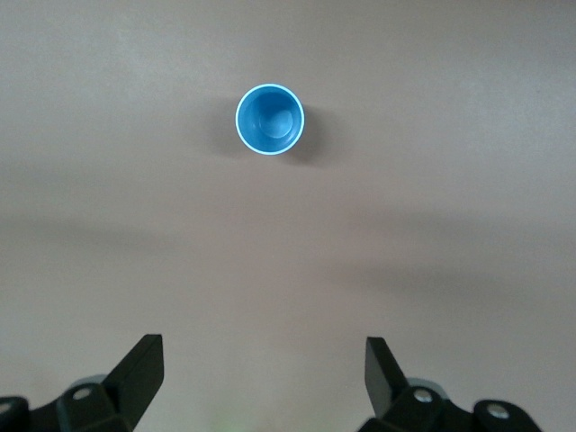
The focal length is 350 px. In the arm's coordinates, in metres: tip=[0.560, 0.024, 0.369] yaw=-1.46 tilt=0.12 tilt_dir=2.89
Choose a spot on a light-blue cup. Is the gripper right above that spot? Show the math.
Light-blue cup: pixel (271, 112)
Spot straight below the gripper: (290, 201)
Gap right in the image ≈ -0.026 m
Gap up in the image ≈ 0.129 m
Image right, in the arm's axes = (cos(yaw), sin(yaw)) = (cos(-1.46), sin(-1.46)) = (0.111, -0.994)
Image up, in the arm's axes = (-sin(yaw), cos(yaw)) = (0.994, 0.111)
Move = gap right × image right + gap up × image up = -0.026 × (0.111, -0.994) + 0.129 × (0.994, 0.111) = (0.125, 0.040) m
Target = tip + move = (0.560, 0.024) + (0.125, 0.040) = (0.685, 0.064) m
Distance to move = √(0.125² + 0.040²) = 0.131 m
Lined up (within 0.02 m)? 0.131 ≥ 0.02, so no
